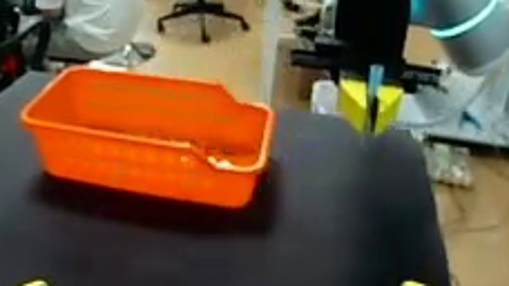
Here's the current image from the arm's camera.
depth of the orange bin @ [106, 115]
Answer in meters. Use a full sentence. Looking through the camera, the orange bin @ [106, 115] is about 0.654 meters away.
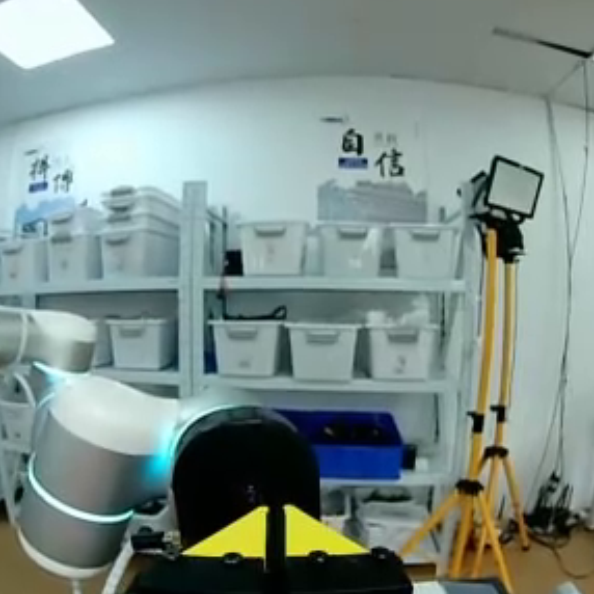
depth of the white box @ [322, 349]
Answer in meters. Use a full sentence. Looking through the camera, the white box @ [322, 349] is about 1.729 meters away.
